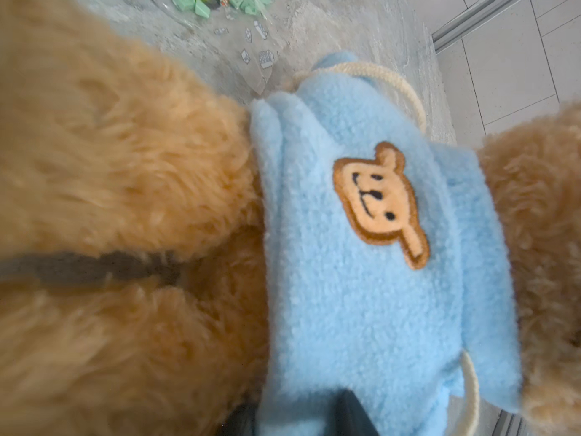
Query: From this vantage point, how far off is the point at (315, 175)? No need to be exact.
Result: 9 cm
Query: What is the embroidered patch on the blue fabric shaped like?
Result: A bear's head
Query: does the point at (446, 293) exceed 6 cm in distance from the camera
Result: yes
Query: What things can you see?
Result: A brown plush toy, its blue top with cream cords, some green objects, a tiled floor
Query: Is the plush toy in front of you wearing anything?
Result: Yes, it is wearing a light blue fleece top.
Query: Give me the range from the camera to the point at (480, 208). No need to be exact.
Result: 10 cm
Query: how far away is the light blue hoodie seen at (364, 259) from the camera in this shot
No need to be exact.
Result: 9 cm
